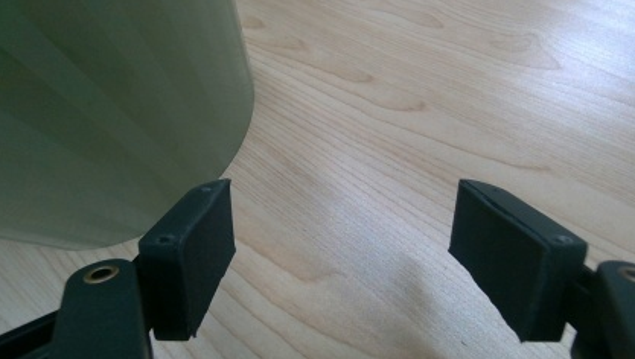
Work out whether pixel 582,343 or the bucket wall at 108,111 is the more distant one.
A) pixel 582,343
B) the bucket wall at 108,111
B)
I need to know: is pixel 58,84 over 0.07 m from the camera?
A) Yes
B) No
A)
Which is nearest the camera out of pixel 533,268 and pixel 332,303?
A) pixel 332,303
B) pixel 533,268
B)
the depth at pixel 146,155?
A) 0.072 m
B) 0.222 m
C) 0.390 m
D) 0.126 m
D)
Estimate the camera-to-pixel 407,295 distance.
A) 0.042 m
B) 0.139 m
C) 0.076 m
B)
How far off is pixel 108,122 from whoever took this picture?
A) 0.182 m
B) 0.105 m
B)
